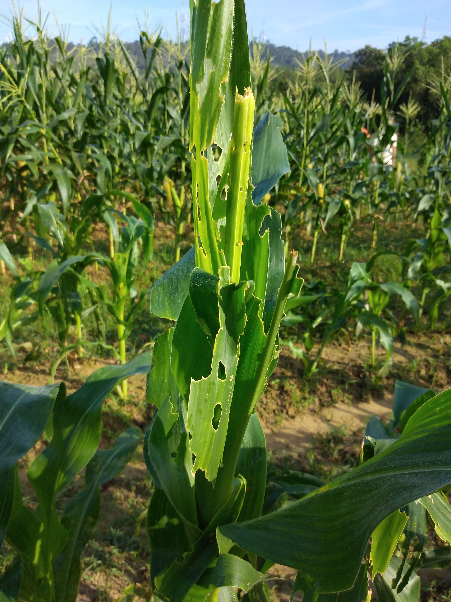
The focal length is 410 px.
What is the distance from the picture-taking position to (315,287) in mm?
2680

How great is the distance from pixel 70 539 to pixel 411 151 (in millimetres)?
12743

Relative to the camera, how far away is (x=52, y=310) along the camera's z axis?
2.17 meters

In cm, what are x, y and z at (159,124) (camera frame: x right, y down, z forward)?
(-77, -206, 478)

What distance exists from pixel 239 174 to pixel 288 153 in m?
3.35

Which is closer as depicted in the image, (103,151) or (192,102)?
(192,102)

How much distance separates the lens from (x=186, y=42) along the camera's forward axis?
4473 mm

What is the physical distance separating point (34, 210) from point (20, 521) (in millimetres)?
2407

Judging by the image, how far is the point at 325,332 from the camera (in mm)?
2422

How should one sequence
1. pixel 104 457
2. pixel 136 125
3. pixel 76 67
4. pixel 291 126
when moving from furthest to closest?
pixel 76 67 > pixel 291 126 > pixel 136 125 > pixel 104 457

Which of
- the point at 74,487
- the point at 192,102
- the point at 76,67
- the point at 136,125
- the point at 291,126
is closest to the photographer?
the point at 192,102

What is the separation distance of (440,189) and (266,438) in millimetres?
3215

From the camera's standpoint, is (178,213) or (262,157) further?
(178,213)

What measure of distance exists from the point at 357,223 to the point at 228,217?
4880 mm

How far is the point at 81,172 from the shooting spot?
10.9 ft

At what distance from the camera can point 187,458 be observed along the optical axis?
86 cm

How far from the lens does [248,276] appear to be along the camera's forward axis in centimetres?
78

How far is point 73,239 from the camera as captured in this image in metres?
2.18

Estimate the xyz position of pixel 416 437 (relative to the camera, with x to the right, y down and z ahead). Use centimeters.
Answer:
(27, 19, 57)

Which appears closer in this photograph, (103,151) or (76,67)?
(103,151)

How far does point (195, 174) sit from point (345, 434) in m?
1.79

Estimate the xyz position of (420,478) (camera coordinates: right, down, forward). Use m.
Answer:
(0.24, 0.22, 0.50)

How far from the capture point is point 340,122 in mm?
4441
